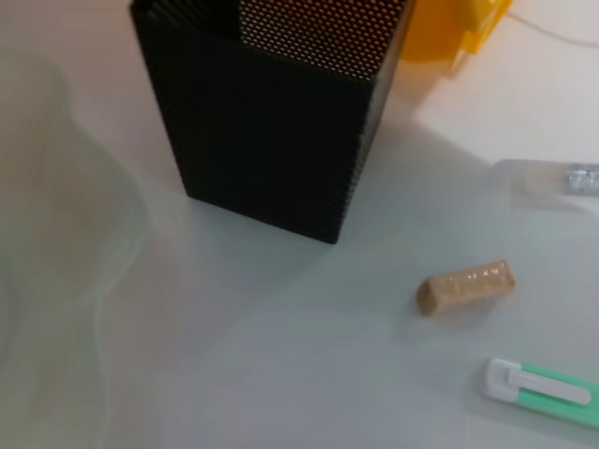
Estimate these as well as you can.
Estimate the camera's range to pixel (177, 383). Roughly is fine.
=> Roughly 23 centimeters
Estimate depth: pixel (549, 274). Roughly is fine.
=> Roughly 24 centimeters
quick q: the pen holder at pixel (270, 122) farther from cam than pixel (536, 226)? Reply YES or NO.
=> NO
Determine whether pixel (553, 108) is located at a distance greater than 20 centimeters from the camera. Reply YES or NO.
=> YES
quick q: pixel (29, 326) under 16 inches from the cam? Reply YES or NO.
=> YES
